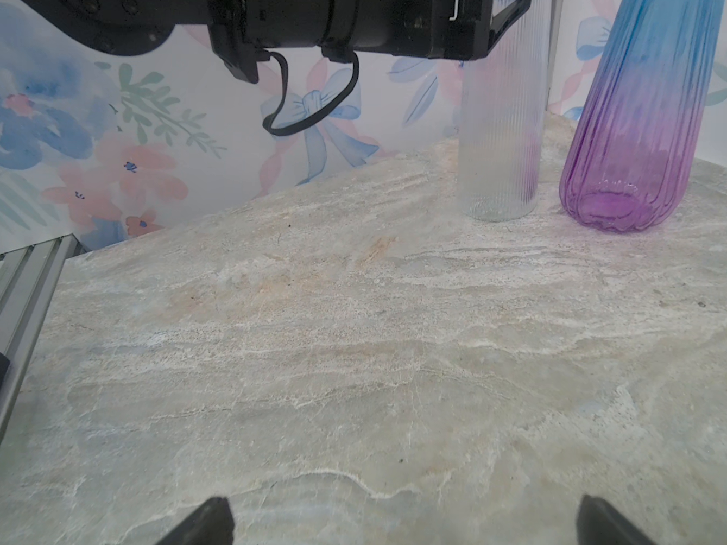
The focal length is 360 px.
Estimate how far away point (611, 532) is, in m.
0.081
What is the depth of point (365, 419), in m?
0.232
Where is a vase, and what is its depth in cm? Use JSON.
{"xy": [630, 159], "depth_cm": 31.7}
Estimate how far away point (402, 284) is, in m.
0.325
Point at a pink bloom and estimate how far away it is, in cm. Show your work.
Pixel: (83, 195)
Endpoints: (71, 218), (98, 182)
Size in pixels = √((98 - 71)² + (218 - 182)²) = 45 px
True size ≈ 5.5 cm
Distance from the camera = focal length · true size / size in pixels = 360 · 5.5 / 45 = 44.0 cm
